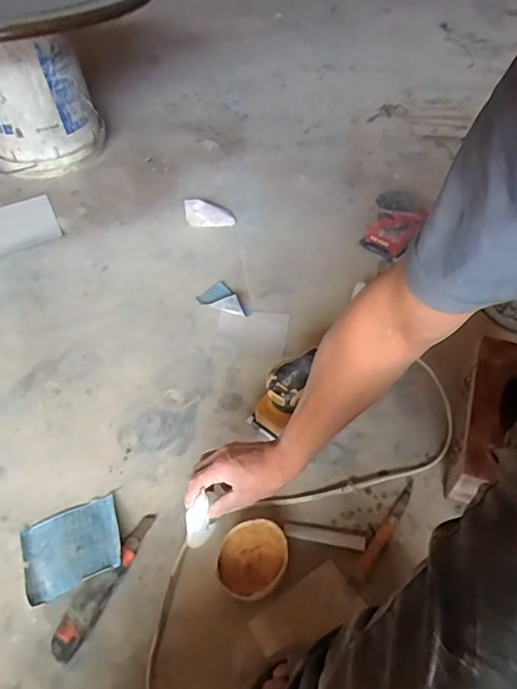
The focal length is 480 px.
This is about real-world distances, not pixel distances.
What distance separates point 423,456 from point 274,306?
41.6 cm

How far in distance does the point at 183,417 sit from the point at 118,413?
11.5cm

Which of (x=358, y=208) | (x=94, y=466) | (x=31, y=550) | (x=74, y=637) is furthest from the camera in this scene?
(x=358, y=208)

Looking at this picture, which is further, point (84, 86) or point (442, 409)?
point (84, 86)

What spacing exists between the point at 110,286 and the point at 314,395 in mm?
679

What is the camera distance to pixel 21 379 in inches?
34.97

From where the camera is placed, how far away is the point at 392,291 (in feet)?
1.330

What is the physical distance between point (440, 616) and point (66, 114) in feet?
4.506

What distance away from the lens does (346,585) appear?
0.633 metres

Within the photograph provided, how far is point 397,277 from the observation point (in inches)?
15.85

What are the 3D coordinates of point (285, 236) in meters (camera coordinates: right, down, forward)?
(0.067, -0.263, 1.172)

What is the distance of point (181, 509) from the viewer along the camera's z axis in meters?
0.719

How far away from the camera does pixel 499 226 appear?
279 millimetres

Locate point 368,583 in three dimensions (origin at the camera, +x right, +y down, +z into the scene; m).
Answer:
(0.144, 0.313, 0.630)

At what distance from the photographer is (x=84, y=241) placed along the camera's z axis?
112.1 centimetres

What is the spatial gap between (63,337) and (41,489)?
312 millimetres

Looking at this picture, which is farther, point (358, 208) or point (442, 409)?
point (358, 208)

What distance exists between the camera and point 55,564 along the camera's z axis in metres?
0.664

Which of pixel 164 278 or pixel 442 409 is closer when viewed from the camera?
pixel 442 409

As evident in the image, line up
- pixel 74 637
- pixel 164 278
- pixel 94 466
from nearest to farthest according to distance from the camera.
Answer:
pixel 74 637 < pixel 94 466 < pixel 164 278

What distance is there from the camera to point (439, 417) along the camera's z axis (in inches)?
30.54

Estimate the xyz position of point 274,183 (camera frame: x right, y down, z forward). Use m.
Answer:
(0.044, -0.433, 1.296)

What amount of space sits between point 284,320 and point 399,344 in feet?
1.753
